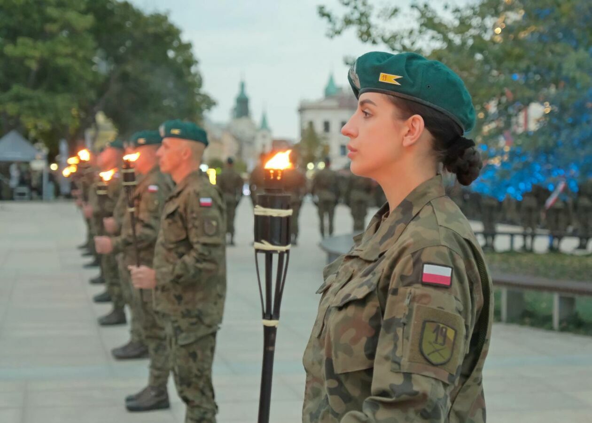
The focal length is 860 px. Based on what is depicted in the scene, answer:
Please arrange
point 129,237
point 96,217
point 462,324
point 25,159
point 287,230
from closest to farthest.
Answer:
1. point 462,324
2. point 287,230
3. point 129,237
4. point 96,217
5. point 25,159

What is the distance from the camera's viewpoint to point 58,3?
42.6m

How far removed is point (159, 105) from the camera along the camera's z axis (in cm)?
4797

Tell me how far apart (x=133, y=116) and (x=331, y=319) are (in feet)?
155

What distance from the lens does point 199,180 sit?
530 cm

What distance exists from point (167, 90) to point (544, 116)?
38077mm

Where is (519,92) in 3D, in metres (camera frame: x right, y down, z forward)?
(2.95, -1.57, 11.30)

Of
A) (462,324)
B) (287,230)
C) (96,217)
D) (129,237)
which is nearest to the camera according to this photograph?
(462,324)

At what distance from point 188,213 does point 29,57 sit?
38.7m

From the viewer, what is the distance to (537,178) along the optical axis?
12023 millimetres

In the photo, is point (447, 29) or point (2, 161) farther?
point (2, 161)

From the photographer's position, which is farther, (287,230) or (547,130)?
(547,130)

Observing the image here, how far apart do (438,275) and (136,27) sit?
48.2 m

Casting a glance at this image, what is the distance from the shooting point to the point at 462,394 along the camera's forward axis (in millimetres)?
2145

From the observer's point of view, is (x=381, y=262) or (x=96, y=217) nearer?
(x=381, y=262)

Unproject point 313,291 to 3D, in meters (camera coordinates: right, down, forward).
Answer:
(0.26, 1.16, 12.46)

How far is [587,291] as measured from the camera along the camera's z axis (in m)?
9.12

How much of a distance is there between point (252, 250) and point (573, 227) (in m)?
8.66

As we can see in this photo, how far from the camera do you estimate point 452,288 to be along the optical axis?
76.4 inches

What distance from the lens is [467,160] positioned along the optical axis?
87.2 inches

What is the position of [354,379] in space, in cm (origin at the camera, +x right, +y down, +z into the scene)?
(14, 41, 210)

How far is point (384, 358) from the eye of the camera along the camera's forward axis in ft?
6.36

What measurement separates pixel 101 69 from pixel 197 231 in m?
44.9
